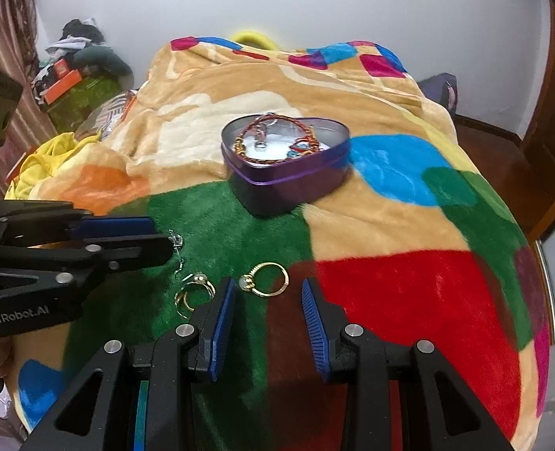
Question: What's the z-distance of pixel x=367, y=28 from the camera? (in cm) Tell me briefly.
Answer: Around 92.5 cm.

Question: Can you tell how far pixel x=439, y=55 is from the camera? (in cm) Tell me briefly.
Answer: Roughly 91.2 cm.

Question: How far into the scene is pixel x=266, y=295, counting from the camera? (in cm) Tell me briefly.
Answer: It's 12.1 cm away.

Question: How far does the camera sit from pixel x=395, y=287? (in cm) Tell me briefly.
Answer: It's 11.1 cm away.

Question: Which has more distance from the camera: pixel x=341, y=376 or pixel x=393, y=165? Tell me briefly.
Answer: That's pixel x=393, y=165.

